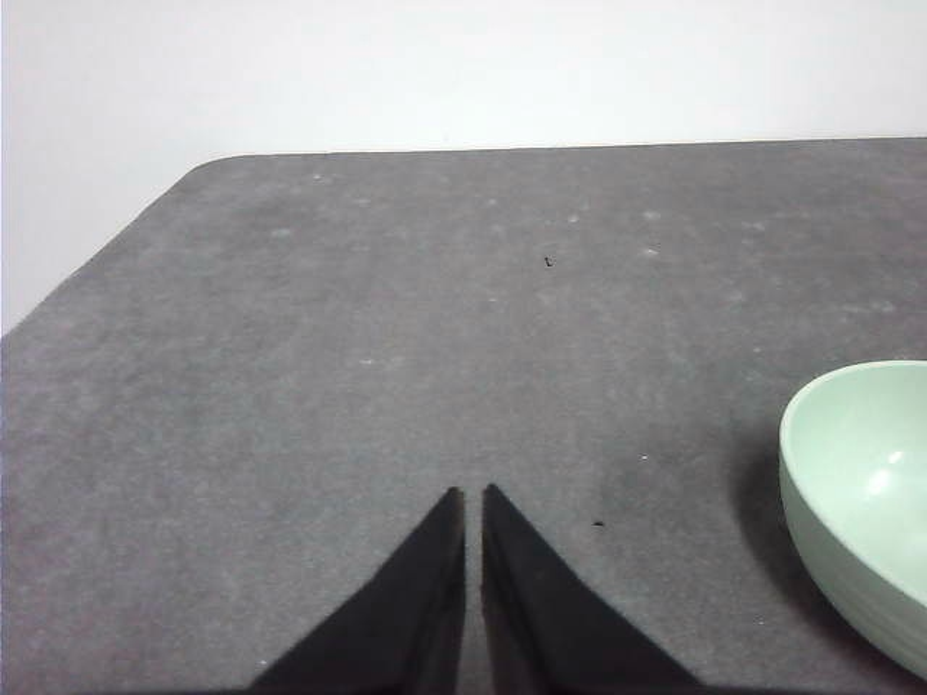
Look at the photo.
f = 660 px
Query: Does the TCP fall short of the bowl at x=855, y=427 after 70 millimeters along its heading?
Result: Yes.
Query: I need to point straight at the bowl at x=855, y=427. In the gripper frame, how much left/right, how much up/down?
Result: Right: 150 millimeters and down: 51 millimeters.
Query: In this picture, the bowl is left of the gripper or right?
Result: Right.
